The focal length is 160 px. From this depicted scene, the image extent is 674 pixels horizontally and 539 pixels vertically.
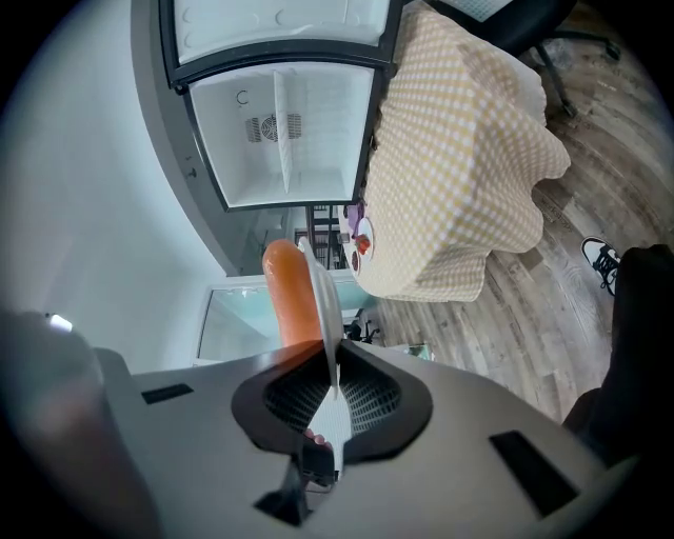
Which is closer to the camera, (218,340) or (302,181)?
(302,181)

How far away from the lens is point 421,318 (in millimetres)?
1363

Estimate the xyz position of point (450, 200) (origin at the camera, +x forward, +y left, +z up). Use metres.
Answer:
(0.185, -0.154, 0.091)

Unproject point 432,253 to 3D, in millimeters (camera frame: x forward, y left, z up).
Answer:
(239, -153, 22)

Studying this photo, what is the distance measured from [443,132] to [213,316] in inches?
94.55

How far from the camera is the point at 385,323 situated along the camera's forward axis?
2213mm

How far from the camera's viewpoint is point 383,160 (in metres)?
0.339

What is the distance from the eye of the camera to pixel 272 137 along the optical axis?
0.440m

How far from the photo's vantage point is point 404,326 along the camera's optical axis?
1.680 meters

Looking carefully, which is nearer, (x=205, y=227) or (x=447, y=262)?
(x=447, y=262)

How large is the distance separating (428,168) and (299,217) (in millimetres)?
6358

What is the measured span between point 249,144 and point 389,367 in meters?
0.704

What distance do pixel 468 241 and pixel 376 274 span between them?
0.969 feet

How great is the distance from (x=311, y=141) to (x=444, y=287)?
0.625 metres

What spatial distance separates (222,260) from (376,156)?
2090 millimetres

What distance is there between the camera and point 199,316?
148.7 cm

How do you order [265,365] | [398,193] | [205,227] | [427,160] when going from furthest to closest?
[205,227]
[398,193]
[427,160]
[265,365]

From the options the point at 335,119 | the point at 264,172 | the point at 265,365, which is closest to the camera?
the point at 265,365

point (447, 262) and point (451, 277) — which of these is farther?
point (451, 277)

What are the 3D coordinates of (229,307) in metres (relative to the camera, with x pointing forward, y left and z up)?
(1.980, 1.569, -0.597)

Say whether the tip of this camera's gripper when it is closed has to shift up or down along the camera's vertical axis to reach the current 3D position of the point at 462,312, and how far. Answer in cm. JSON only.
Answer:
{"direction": "down", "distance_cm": 25.3}

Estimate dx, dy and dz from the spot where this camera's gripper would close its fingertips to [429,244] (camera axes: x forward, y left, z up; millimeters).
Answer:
(135, -156, 89)

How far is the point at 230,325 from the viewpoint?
186.1 cm

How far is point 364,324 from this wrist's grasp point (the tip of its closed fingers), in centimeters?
302.2

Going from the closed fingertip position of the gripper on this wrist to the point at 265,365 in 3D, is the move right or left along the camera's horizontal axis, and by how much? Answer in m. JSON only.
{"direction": "left", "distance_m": 0.026}

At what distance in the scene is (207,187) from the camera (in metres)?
2.273

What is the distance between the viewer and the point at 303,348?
0.085 metres
